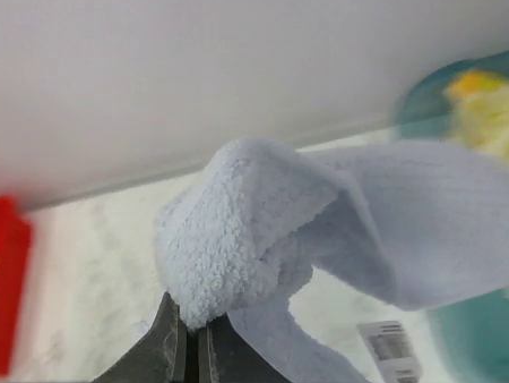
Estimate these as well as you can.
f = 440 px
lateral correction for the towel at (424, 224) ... right
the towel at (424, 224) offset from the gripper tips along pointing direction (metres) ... 0.031
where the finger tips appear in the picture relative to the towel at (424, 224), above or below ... below
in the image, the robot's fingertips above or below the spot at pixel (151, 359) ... above
